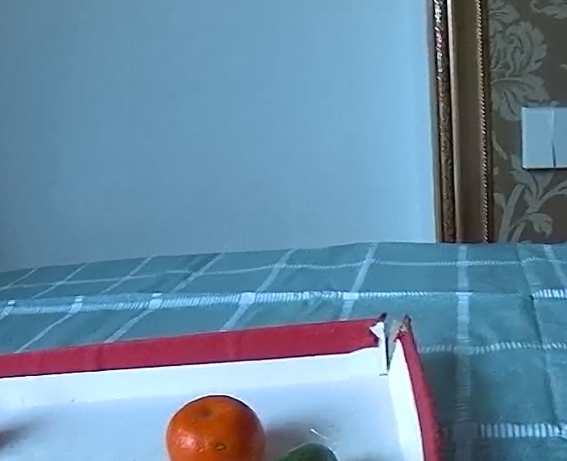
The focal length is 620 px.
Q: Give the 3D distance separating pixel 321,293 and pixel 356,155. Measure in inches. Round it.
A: 17 inches.
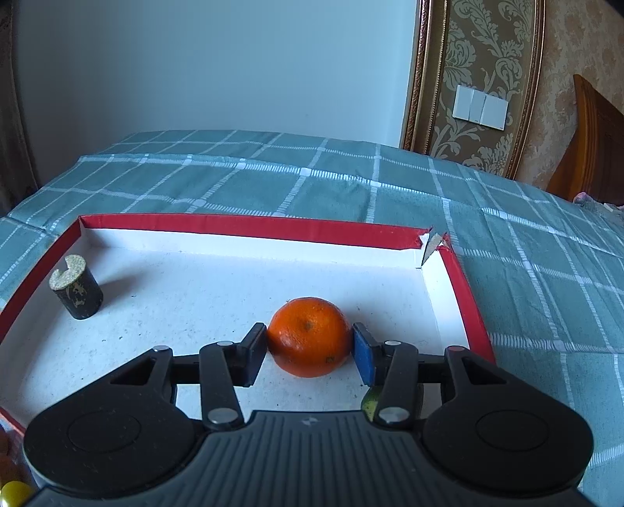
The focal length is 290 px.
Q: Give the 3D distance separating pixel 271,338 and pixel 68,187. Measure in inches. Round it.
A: 18 inches.
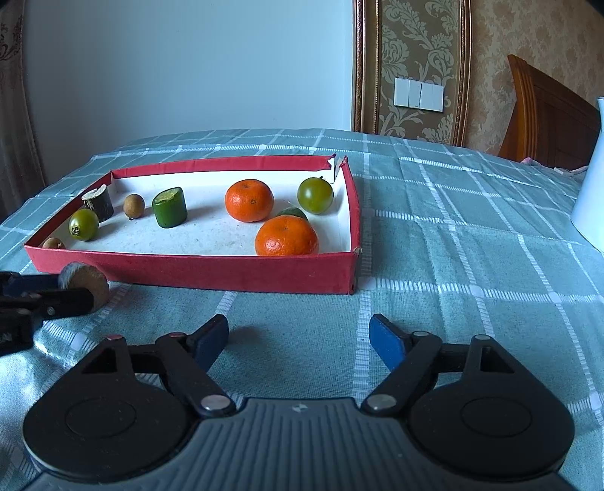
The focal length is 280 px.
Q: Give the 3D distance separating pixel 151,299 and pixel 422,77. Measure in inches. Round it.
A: 35 inches.
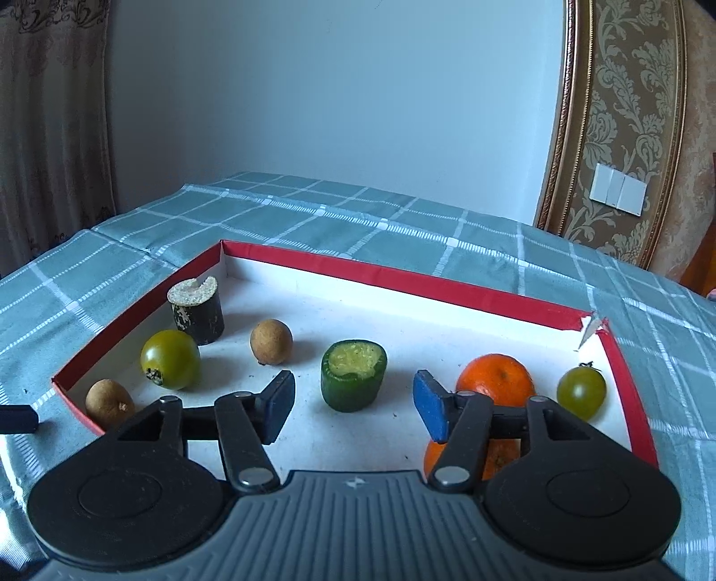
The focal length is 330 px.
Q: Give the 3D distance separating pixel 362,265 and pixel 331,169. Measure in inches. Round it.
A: 24 inches.
